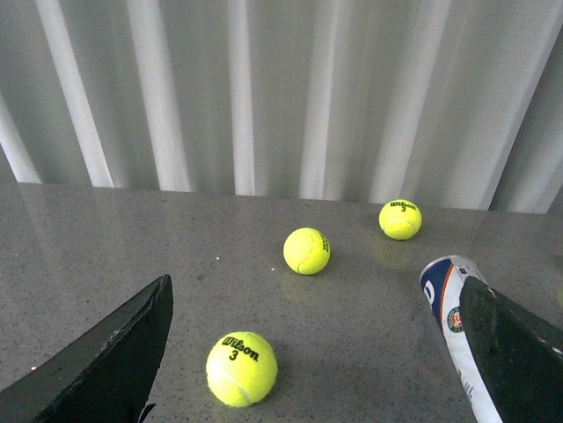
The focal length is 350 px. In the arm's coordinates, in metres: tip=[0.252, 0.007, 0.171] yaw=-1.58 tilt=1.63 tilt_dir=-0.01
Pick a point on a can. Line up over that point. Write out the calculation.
Can: pixel (442, 278)
Where the gripper would land: below the image
Gap right in the image ~ 0.180 m
Gap up in the image ~ 0.244 m
Image right, in the arm's axes = (cos(yaw), sin(yaw)) = (cos(-1.58), sin(-1.58)) = (-0.009, -1.000)
Image up, in the arm's axes = (-sin(yaw), cos(yaw)) = (1.000, -0.009)
Move = gap right * image right + gap up * image up = 0.180 * (-0.009, -1.000) + 0.244 * (1.000, -0.009) = (0.242, -0.182) m
Goal = tip + move = (0.252, 0.007) + (0.242, -0.182) = (0.494, -0.175) m
Length of the move = sqrt(0.242**2 + (-0.182)**2) = 0.303 m
Lined up before moving (within 0.02 m)? 0.303 >= 0.02, so no
